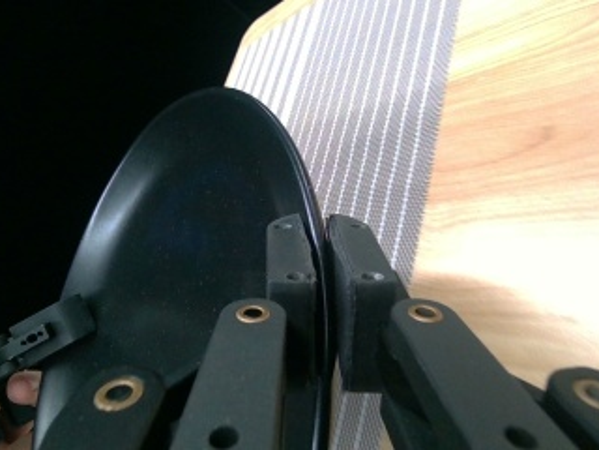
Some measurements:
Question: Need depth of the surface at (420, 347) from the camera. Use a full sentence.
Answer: Relative to the camera, the surface at (420, 347) sits at a depth of 6.1 cm.

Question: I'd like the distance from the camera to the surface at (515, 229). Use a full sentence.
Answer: From the viewpoint of this photo, the surface at (515, 229) is 18.1 cm away.

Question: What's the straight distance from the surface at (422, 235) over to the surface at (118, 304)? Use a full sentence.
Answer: The actual distance between the surface at (422, 235) and the surface at (118, 304) is close to 16.2 cm.

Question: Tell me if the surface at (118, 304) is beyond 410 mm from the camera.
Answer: no

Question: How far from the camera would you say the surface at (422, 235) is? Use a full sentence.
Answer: From the viewpoint of this photo, the surface at (422, 235) is 21.5 cm away.

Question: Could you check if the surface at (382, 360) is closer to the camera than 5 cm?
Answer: no

